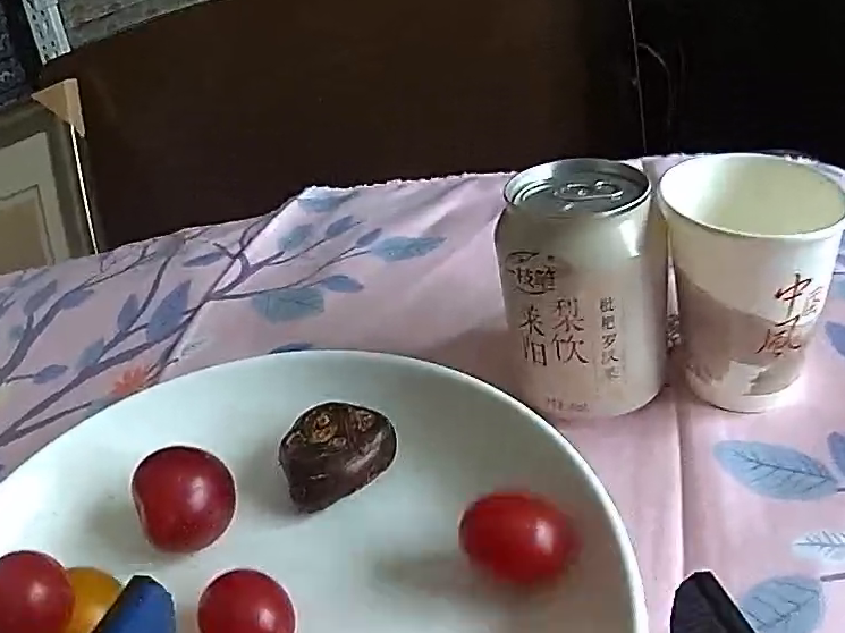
What's the minimum gripper opening that fits around the small red fruit near x=518, y=538, in cm? Number only. 3.3
I'm trying to figure out if the small red fruit near x=518, y=538 or the can near x=577, y=292 is closer to the camera. Which? small red fruit
